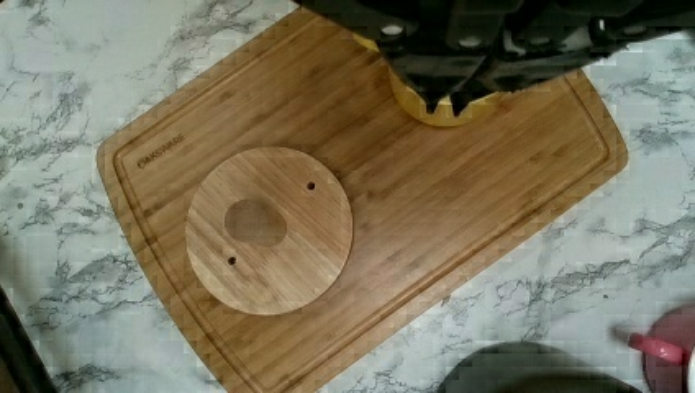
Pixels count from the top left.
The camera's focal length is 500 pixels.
Operator: How much farther into the scene does the cutting board located at [458, 203] lie than the round wooden lid located at [269, 230] (millimetres)? No need to be exact. Number only.
Robot: 69
Operator: From where this photo was taken, how far away is the surface at [149, 27] (millimetres)? No need to be exact. Number only.
Robot: 503
Operator: Which object lies further away from the lens, the surface at [15, 35] or the surface at [412, 221]?
Robot: surface at [15, 35]
Operator: Give me the range from the camera to the surface at [131, 185]. [millimetres] No need to be exact. Number only.
Robot: 467
Operator: Give me the range from the camera to the surface at [446, 351]. [millimetres] No need to be exact. Number only.
Robot: 441
Operator: i need the depth for the surface at [240, 171]
[millimetres] No need to be exact. Number only.
Robot: 435
Operator: what depth is the surface at [387, 94] at
[millimetres] No need to be exact. Number only.
Robot: 461
